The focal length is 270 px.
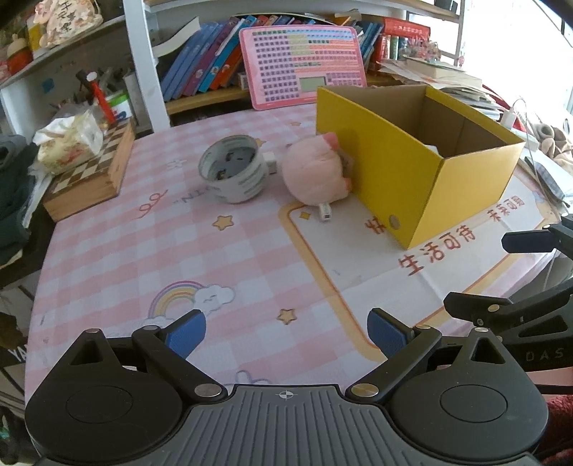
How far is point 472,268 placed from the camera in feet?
0.851

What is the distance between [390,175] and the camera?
26.1 centimetres

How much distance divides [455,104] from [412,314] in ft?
1.197

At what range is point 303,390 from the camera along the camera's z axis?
6.0 cm

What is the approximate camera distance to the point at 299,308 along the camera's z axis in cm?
24.0

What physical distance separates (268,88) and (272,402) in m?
0.631

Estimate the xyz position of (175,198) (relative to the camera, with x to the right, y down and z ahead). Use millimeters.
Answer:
(-159, -71, 353)

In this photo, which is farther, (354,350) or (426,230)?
(426,230)

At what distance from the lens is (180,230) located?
1.019 ft

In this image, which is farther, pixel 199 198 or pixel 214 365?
pixel 199 198

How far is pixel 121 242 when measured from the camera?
0.301 meters

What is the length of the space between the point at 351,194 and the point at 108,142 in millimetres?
466

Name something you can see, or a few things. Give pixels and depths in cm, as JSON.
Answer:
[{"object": "small white USB plug", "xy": [324, 212], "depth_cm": 30.6}, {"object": "pink plush toy", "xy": [315, 172], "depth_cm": 28.4}, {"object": "wooden chess box", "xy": [93, 172], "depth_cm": 33.7}, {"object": "open yellow cardboard box", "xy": [401, 176], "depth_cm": 24.6}, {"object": "pink keyboard toy", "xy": [302, 65], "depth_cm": 53.9}]

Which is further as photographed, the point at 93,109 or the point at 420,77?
the point at 420,77

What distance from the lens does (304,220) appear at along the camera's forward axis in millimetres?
313

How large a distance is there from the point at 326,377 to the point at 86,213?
1.390 feet

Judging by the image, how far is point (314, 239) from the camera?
11.58 inches

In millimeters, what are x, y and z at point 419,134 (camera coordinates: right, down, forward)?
(259, -223, 447)
